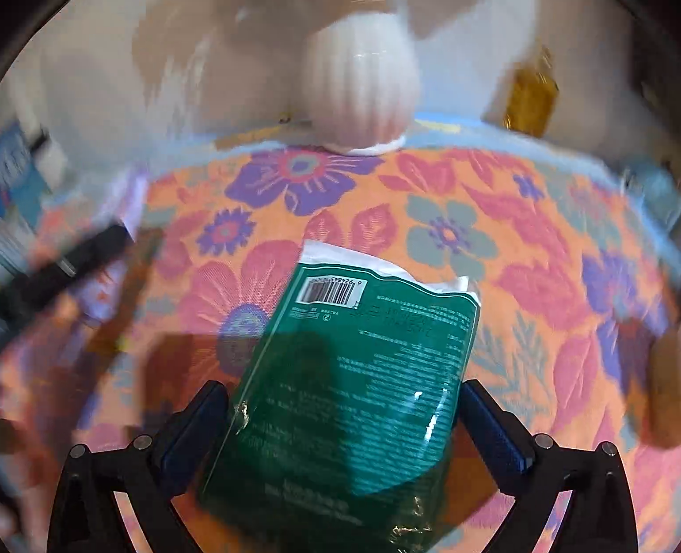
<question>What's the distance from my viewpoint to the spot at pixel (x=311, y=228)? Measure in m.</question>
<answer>0.165 m</answer>
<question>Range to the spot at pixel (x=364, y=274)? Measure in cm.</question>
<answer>12.6 cm</answer>
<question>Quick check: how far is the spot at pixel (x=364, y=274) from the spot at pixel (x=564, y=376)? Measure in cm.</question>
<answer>12.3 cm</answer>
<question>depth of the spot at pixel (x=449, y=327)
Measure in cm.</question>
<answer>10.5 cm</answer>
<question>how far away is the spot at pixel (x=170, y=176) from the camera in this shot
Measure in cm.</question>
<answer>22.9 cm</answer>
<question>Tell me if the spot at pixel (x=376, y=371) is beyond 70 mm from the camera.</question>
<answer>Yes</answer>
